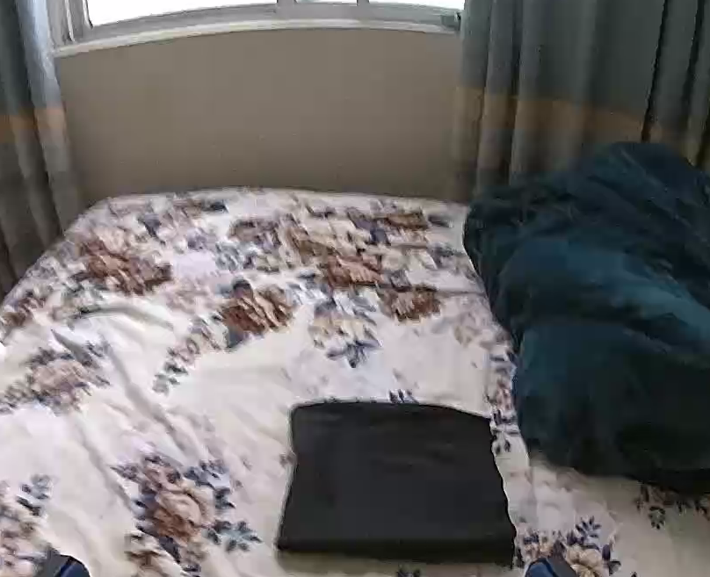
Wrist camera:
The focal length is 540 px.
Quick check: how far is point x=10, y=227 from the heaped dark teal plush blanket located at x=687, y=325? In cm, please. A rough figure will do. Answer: 208 centimeters.
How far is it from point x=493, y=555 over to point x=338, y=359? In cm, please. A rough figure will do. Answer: 45 centimeters.
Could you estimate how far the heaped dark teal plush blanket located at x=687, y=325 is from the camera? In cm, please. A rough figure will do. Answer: 73 centimeters.
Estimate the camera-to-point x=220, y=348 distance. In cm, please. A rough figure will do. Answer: 99 centimeters.
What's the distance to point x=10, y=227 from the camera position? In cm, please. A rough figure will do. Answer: 173 centimeters.
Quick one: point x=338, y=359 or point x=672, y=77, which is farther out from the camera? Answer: Point x=672, y=77.
